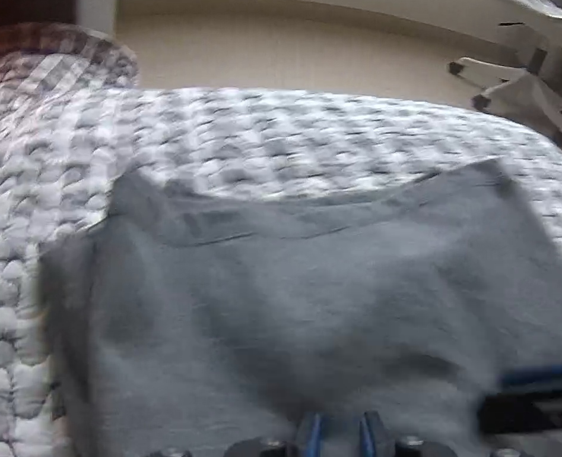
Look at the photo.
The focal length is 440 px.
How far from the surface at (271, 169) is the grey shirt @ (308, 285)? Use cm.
I get 12.2 centimetres.
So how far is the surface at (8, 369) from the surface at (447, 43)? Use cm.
About 235.7 centimetres, straight-line.
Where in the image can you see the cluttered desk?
I can't tell, because I don't see any cluttered desk.
